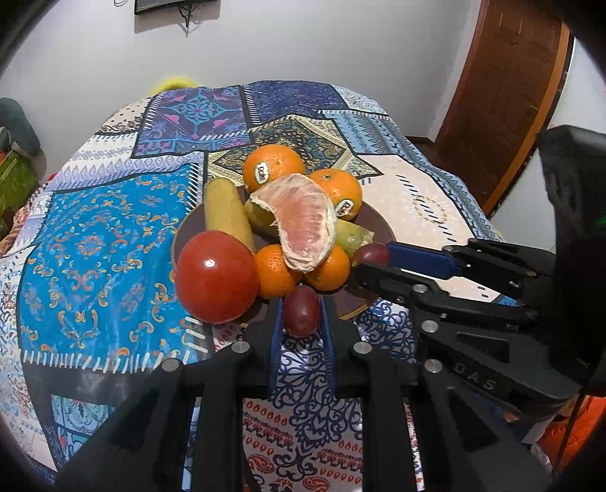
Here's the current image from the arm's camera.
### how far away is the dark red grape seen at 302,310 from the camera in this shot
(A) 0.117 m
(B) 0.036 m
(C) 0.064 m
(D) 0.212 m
A

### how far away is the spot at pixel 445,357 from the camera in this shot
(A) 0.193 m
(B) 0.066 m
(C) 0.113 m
B

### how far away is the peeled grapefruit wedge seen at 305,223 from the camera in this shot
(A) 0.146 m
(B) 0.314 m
A

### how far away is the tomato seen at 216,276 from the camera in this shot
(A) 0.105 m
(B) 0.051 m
A

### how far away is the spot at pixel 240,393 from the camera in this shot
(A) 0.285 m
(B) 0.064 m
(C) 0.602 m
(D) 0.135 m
B

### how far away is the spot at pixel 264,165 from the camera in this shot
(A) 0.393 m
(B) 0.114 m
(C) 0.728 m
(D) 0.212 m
D

